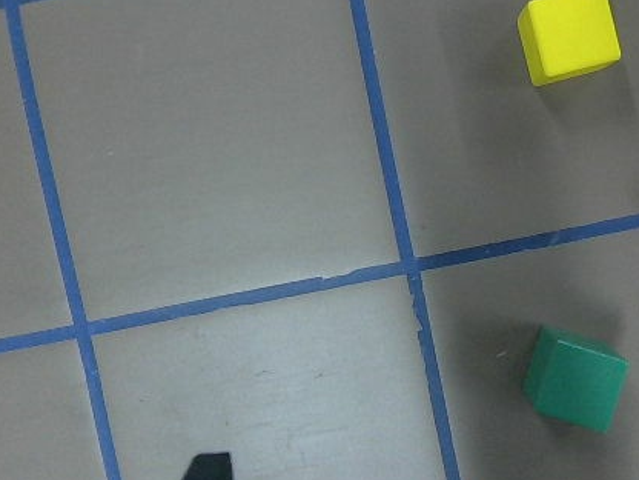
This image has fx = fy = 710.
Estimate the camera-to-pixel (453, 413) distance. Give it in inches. 20.0 inches
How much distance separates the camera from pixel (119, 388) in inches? 21.0 inches
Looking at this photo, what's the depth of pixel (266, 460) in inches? 20.7 inches
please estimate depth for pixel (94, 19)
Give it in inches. 20.1 inches
